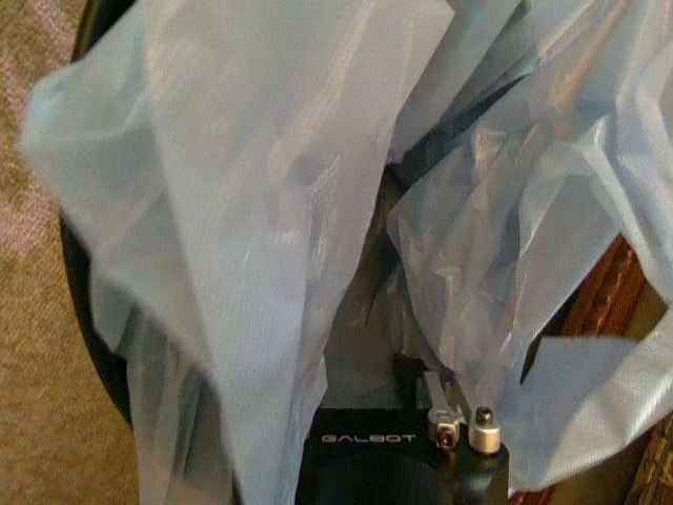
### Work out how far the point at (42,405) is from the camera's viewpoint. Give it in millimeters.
It's 321 mm away.

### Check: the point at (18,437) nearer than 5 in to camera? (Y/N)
N

